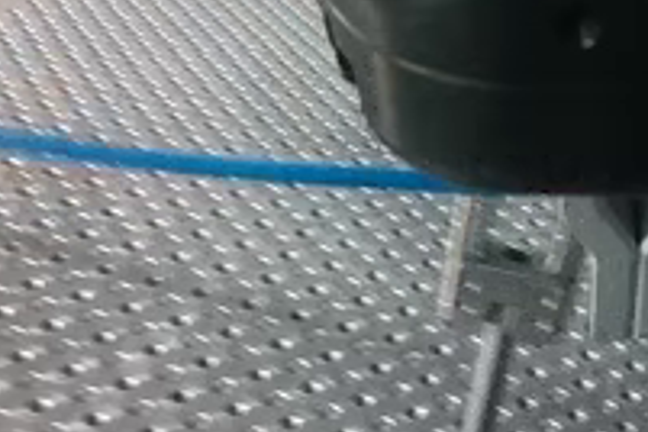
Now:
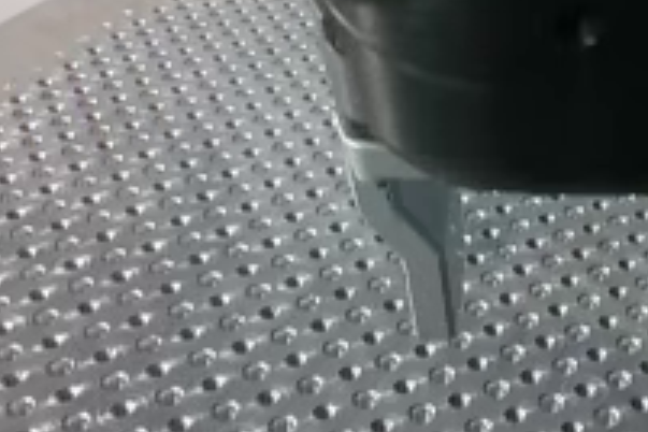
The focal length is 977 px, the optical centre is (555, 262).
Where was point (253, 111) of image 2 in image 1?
[200, 31]
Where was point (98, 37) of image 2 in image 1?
out of view
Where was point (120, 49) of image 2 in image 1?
out of view
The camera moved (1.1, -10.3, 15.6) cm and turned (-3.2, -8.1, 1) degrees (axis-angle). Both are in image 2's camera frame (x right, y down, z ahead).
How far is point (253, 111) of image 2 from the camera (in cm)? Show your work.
In image 1: (200, 31)
Lens distortion: small
Corrected for the turn = (200, 31) rotated by (3.2, 8.1, -1) degrees = (342, -12)
Parallax in y = -12 - 111 = -123 px
Pixels from centre = -12 - 262 = -274 px
Depth = (focal length * move down - pixels from centre * move ahead) / parallax = (977 * (-10.3) - (-274) * 15.6) / (-123) = (-10063.1 - (-4274.4)) / (-123) = -5788.7 / (-123) = 47.1 cm
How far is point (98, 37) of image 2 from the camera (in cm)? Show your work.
In image 1: out of view, so can't triangulate
Depth ≈ 52.8 cm
